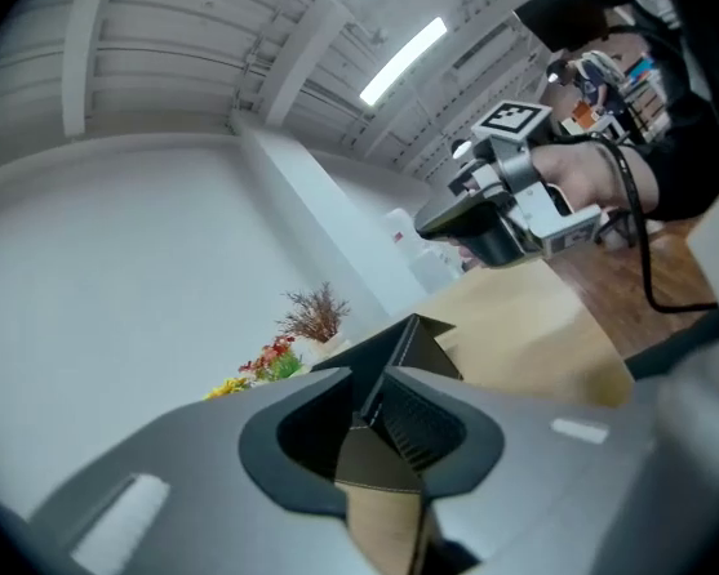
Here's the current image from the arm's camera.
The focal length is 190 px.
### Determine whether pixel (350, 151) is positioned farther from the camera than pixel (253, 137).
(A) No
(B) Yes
B

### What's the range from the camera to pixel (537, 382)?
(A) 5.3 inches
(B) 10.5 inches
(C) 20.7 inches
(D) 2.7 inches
A

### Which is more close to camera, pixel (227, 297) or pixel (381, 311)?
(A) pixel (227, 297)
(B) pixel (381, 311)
A

